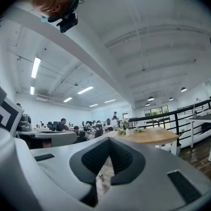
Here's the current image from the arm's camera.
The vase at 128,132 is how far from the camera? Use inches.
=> 40.2 in
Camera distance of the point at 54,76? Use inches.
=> 108.3 in
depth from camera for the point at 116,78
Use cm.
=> 220.1 cm
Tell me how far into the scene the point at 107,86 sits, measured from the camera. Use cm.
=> 481.2 cm
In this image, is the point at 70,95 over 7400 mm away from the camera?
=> nope
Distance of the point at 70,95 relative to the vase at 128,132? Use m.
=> 6.042 m
